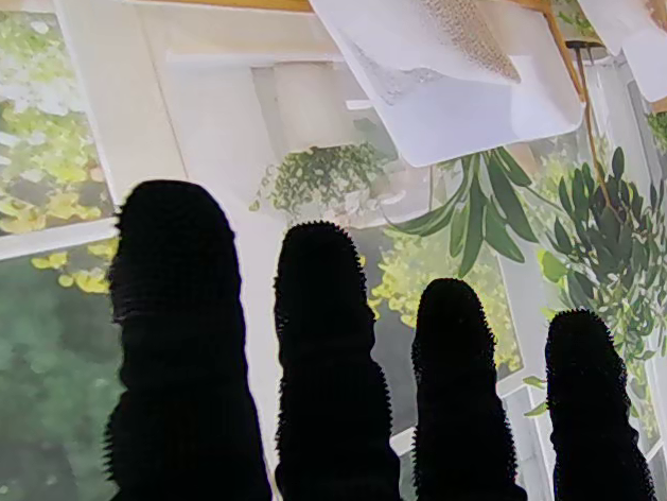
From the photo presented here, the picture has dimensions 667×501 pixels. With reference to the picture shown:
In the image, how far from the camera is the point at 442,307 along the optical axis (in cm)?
12.7

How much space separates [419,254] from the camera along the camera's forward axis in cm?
51.1

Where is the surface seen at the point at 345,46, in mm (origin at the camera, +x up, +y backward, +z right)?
(172, -502, 12)

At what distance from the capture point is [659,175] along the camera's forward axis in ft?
2.59

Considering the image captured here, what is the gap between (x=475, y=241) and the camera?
54.6cm

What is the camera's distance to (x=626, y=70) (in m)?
0.78

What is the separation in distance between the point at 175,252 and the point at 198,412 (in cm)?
2.4

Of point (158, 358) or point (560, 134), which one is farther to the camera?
point (560, 134)

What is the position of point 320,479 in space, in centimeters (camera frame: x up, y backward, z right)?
(-3.5, -8.9, -0.2)

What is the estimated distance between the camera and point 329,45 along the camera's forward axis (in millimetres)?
497

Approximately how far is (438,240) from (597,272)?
0.844 feet

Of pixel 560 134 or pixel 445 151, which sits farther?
pixel 560 134

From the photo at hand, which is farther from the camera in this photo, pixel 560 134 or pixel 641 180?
pixel 641 180

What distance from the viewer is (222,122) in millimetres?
447

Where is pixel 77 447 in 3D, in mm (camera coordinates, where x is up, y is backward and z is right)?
(-121, -387, -152)

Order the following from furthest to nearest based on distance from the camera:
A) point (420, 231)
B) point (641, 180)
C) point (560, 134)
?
point (641, 180) → point (560, 134) → point (420, 231)

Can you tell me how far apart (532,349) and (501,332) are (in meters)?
0.05

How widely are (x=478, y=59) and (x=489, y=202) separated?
148mm

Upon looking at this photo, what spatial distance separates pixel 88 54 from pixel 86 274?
0.14 meters

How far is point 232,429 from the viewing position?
91 mm

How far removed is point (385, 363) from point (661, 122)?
64.4 centimetres

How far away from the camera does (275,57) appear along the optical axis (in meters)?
0.47

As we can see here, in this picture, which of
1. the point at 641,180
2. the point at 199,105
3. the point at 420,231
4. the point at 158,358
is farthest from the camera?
the point at 641,180
